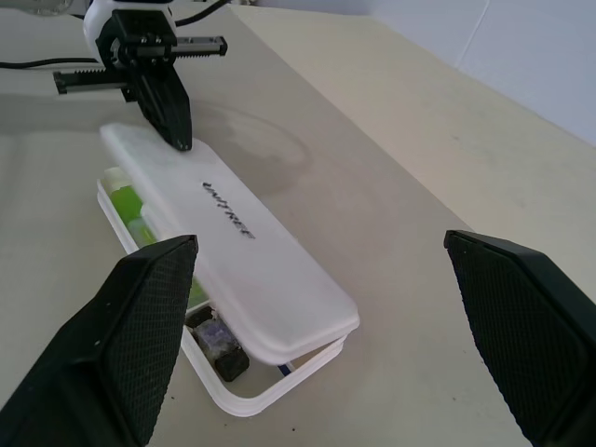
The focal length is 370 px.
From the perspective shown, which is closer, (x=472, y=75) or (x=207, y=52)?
(x=207, y=52)

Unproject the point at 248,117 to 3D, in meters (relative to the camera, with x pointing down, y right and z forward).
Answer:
(-0.115, -0.049, 0.396)

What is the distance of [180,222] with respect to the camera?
20.5 cm

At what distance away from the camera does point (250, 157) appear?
34.3cm

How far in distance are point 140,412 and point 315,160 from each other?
0.317 metres

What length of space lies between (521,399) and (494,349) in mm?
11

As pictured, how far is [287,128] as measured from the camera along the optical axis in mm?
398

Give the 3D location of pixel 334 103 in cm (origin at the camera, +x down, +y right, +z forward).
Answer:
(-15.6, 5.4, 47.3)

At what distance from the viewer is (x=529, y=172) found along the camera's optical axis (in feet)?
1.459

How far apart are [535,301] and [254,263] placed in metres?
0.146

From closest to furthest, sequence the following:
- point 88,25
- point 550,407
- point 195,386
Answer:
point 550,407 → point 195,386 → point 88,25

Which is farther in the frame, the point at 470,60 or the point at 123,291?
the point at 470,60

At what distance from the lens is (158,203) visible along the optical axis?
214 mm

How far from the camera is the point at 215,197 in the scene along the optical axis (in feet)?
0.758

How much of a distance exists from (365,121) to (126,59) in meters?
0.292

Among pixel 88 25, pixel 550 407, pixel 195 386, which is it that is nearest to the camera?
pixel 550 407

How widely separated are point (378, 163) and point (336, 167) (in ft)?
0.170

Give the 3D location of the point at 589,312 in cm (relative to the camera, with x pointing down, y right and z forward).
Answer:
(1.5, 5.0, 6.2)

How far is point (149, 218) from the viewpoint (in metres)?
0.225

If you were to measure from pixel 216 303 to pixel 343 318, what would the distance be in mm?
63

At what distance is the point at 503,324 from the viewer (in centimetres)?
7.5

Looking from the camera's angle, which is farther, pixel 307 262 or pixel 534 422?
pixel 307 262

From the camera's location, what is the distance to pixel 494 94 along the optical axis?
65.7 centimetres
